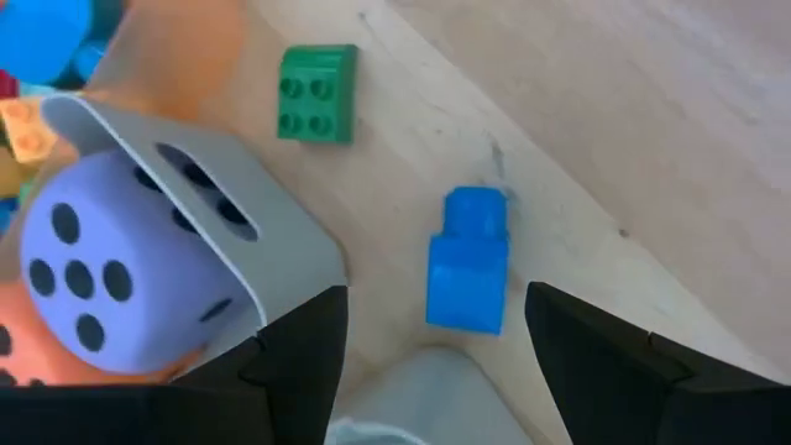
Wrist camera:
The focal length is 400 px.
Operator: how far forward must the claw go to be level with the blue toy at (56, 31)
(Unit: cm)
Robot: Roughly 13 centimeters.
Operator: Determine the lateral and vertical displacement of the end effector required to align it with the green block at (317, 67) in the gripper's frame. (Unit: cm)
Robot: Left: 5 centimeters, then up: 6 centimeters.
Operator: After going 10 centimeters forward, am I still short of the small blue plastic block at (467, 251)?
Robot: No.
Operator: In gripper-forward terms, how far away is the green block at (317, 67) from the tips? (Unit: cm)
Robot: Roughly 10 centimeters.
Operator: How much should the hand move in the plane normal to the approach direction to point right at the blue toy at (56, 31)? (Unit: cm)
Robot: Left: 19 centimeters, then up: 8 centimeters.
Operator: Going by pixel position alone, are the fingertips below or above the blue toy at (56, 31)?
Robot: Below.
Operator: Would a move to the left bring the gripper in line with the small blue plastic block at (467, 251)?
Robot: No.
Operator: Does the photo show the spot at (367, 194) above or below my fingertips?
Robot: Above.
